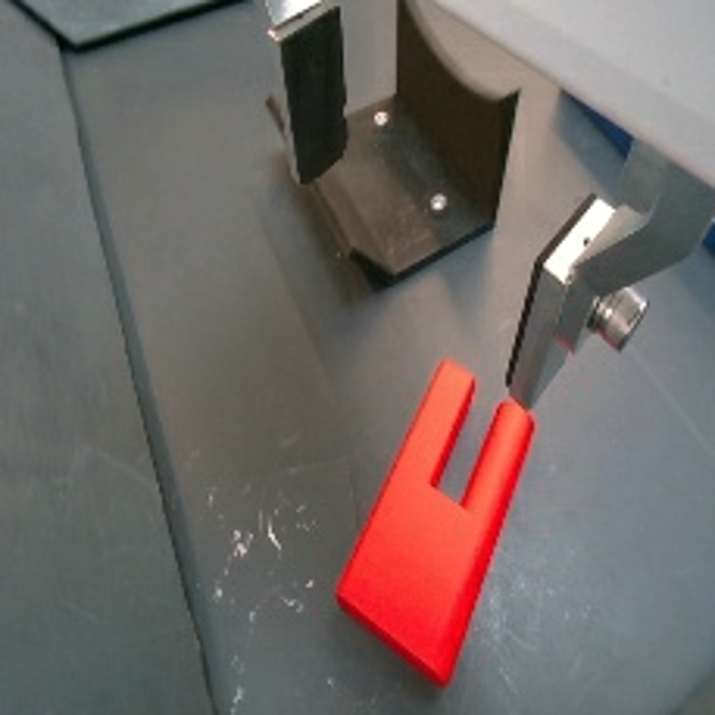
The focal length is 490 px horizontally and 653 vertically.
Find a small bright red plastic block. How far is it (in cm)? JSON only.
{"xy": [413, 576], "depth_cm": 20.1}
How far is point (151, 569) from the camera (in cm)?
20.0
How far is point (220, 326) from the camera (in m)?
0.28
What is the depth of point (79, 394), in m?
0.23
